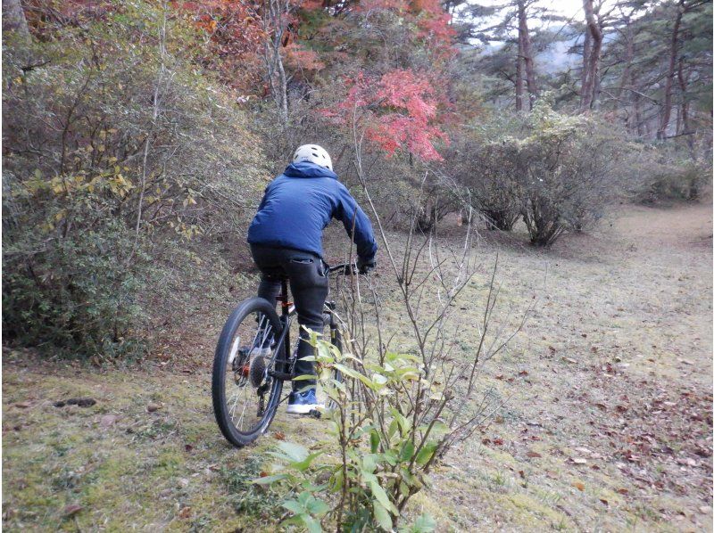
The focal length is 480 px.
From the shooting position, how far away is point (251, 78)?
820 centimetres

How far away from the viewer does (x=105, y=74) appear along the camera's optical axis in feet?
11.2

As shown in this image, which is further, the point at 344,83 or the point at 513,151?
the point at 513,151

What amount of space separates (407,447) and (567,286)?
8.25 metres

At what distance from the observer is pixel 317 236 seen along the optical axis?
2832 mm

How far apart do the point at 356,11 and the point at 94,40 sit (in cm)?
901

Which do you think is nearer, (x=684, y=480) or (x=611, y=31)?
(x=684, y=480)

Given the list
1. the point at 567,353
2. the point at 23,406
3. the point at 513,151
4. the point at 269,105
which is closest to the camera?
the point at 23,406

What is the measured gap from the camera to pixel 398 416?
1.56m

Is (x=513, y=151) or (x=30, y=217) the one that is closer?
(x=30, y=217)

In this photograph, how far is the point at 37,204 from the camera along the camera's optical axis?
125 inches

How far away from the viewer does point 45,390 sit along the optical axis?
116 inches

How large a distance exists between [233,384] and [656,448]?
3.44 metres

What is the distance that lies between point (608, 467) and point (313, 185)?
117 inches

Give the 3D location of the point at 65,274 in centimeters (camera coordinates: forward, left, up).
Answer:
(323, 196, -6)

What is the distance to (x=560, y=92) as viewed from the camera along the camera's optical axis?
25.1 metres

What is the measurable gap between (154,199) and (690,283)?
32.1 feet

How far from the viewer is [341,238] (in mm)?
8008

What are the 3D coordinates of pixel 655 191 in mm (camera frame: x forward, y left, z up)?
(20109, -12509, 3160)

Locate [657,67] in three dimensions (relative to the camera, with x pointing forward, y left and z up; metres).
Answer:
(25.09, -15.70, 10.43)

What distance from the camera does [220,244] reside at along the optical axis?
15.9 ft

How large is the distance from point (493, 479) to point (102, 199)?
10.6 feet

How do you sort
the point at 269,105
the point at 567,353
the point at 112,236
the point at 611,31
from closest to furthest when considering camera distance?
1. the point at 112,236
2. the point at 567,353
3. the point at 269,105
4. the point at 611,31
